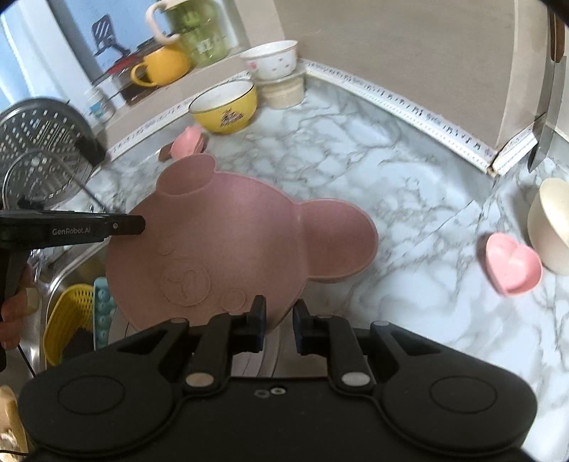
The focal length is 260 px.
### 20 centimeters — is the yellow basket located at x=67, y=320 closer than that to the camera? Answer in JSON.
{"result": false}

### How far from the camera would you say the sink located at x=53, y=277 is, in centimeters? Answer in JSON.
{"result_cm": 43.5}

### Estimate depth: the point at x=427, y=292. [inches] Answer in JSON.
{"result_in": 8.9}

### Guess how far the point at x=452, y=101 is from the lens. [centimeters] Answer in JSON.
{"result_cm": 22.4}

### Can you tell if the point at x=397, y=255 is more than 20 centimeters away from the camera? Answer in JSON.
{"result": true}

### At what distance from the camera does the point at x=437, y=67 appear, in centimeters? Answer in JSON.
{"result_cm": 21.0}

